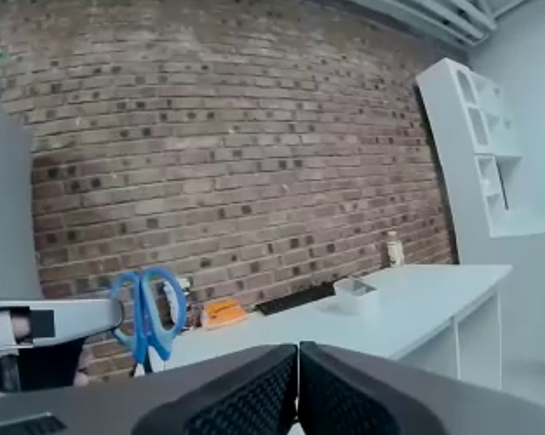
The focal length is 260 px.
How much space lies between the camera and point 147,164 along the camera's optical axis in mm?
937

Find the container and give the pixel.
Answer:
(354,287)

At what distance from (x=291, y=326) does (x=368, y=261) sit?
0.651m

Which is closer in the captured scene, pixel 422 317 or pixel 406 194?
pixel 422 317

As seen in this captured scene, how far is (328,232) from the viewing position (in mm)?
1185

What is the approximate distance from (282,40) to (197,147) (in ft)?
2.486

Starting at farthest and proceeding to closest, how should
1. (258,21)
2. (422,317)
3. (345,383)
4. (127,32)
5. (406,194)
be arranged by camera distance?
(406,194)
(258,21)
(127,32)
(422,317)
(345,383)

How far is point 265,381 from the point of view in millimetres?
82

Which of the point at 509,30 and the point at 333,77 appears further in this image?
the point at 509,30

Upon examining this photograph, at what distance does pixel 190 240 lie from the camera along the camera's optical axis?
0.968 meters

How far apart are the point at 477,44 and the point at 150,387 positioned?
127.78 inches

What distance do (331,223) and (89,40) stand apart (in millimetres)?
1346

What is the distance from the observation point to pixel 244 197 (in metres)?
1.062

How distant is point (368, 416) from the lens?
0.061m

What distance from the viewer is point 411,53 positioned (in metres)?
1.642

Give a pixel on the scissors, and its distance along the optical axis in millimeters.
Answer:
(150, 312), 200 millimeters

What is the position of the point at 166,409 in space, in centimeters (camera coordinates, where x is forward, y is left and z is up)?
(5.7, 2.8, -4.9)

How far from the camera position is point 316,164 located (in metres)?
1.203

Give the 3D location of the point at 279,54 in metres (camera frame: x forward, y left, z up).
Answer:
(1.201, -0.023, 0.822)
